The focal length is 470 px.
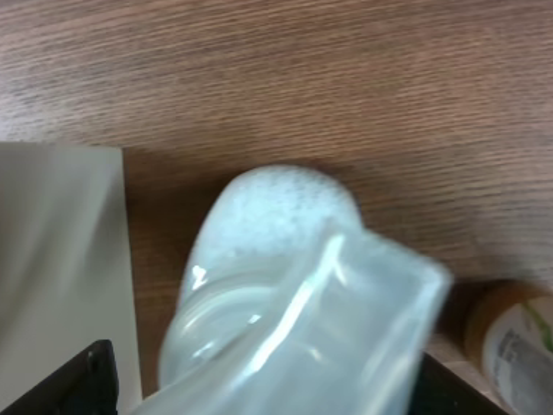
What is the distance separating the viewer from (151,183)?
8.43 inches

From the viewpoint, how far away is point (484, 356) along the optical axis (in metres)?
0.186

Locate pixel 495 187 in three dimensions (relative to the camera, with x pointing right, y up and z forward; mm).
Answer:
(94, 9, 203)

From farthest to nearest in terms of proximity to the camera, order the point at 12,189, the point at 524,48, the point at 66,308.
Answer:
the point at 524,48, the point at 66,308, the point at 12,189

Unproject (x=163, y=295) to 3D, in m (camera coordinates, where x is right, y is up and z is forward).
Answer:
(-0.053, -0.041, 0.219)

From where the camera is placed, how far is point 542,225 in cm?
20.3

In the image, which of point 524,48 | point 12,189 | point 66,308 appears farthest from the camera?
point 524,48

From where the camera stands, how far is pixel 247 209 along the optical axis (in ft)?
0.404

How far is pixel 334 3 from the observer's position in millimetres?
200

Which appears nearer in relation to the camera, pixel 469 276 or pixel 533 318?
pixel 533 318

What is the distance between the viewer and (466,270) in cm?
20.8

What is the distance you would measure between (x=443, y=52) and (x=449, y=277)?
9.7cm

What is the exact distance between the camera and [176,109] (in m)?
0.210

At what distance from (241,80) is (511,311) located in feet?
0.471

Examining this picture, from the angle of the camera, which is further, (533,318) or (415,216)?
(415,216)

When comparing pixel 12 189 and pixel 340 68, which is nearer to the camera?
pixel 12 189

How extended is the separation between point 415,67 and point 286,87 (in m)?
0.056

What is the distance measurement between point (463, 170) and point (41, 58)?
0.646 ft

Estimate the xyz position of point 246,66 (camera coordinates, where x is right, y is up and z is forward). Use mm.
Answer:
(-14, 63, 206)

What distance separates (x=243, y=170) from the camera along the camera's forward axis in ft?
0.690

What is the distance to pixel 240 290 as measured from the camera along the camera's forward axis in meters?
0.117

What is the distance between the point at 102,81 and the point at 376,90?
123 millimetres
